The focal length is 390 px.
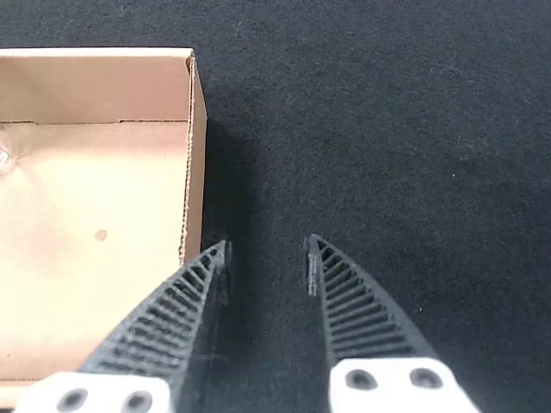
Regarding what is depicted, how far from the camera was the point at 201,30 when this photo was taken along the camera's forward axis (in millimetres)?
268

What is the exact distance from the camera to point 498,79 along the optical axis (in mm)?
247

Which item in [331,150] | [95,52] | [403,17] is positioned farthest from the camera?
[403,17]

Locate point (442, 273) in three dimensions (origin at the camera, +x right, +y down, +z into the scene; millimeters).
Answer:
(85, 35, 195)

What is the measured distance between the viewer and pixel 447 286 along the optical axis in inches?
7.57

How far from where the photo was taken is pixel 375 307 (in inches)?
4.20

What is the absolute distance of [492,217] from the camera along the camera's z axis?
0.207 metres

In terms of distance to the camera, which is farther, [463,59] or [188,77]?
[463,59]

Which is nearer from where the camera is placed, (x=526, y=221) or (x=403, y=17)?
(x=526, y=221)

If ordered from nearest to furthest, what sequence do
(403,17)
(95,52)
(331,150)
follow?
(95,52) → (331,150) → (403,17)

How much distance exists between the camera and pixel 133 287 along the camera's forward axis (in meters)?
0.191

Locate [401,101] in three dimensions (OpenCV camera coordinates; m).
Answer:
(0.081, -0.062, 0.241)

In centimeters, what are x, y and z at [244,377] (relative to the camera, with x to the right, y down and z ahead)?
(-1.1, 7.9, 17.6)

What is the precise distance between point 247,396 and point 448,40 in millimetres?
249

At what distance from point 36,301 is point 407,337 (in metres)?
0.175

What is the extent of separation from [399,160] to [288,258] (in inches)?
3.41

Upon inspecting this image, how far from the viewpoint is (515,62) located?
25.3 centimetres

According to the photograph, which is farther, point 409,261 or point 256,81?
point 256,81

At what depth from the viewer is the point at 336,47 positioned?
261mm

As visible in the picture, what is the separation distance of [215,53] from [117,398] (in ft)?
0.759

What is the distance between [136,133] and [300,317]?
5.45 inches

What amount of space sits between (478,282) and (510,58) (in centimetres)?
15.7

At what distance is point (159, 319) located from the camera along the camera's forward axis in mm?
97
